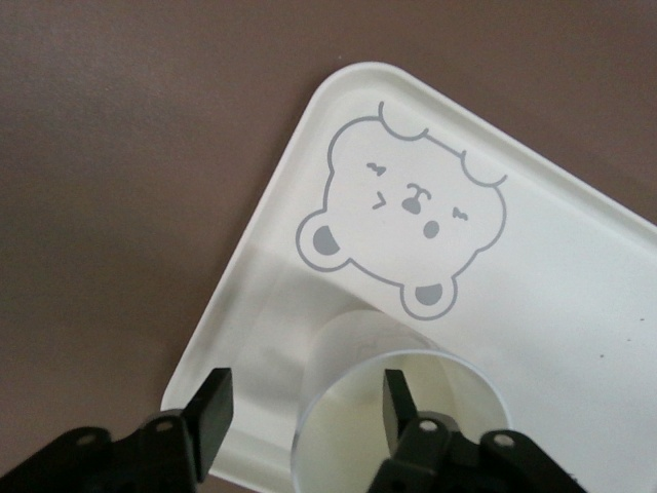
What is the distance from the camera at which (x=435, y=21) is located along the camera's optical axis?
19.8 centimetres

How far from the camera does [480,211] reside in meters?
0.21

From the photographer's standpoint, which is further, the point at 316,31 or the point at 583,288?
the point at 583,288

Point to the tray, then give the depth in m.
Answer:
(574, 308), 0.224 m

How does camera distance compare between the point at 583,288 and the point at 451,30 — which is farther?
the point at 583,288

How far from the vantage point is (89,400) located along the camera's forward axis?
0.20 metres

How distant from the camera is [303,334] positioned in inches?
8.16

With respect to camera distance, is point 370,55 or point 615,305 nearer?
point 370,55

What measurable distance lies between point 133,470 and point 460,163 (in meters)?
0.19

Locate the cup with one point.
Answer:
(451, 412)

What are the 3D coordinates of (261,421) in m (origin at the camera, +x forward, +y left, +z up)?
(0.210, 0.037, -0.090)

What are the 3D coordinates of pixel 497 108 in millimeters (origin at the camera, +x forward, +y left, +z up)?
(208, -87, 75)

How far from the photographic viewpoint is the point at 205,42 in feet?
0.61

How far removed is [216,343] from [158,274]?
0.04m

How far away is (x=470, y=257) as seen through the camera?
0.698ft

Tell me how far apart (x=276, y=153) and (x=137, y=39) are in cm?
8.2

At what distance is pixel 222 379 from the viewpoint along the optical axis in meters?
0.15

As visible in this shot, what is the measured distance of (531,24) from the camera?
20.4 centimetres

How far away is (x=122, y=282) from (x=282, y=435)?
115 mm
